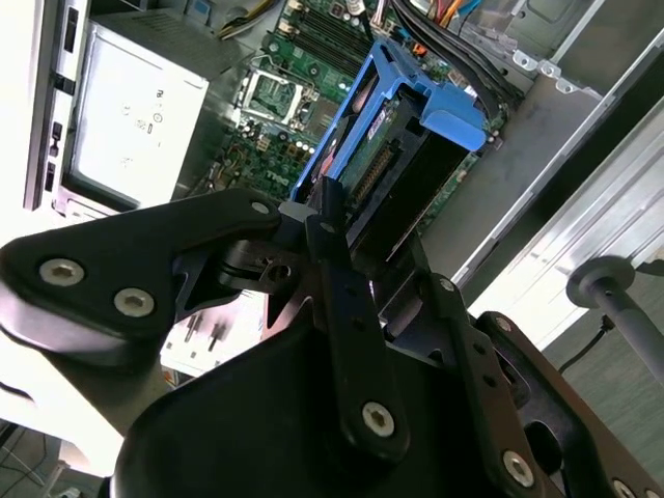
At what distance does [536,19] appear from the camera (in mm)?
377

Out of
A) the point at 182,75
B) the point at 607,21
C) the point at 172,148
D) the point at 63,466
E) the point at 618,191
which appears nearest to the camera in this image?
the point at 182,75

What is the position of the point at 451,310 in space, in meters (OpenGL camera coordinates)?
(0.033, -0.017, -0.110)

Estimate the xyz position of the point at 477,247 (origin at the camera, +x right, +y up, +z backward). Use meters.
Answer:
(0.116, -0.001, -0.324)

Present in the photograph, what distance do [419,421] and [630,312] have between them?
0.52 meters

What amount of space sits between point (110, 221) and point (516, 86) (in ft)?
1.38

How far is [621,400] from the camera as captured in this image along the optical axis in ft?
6.27

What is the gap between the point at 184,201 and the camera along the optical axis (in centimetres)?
9.7

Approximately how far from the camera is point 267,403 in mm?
66

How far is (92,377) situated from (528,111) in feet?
1.38

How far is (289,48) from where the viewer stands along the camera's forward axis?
389 millimetres

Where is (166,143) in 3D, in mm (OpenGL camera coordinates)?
(-121, 76, -301)

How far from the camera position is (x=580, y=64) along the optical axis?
0.34 meters

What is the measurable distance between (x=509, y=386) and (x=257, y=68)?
0.36 m

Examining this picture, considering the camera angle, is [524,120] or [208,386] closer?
[208,386]

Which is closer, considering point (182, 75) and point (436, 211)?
point (182, 75)

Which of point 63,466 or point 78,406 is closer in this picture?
point 78,406

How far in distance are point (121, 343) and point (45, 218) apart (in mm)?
337

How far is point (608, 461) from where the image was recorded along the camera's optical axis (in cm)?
8.2

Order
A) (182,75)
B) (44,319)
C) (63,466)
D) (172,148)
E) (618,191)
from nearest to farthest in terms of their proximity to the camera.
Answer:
1. (44,319)
2. (182,75)
3. (172,148)
4. (618,191)
5. (63,466)

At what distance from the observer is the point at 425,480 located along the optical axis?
0.07 metres

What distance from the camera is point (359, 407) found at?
6.5 centimetres

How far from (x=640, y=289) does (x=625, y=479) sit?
1.83 meters
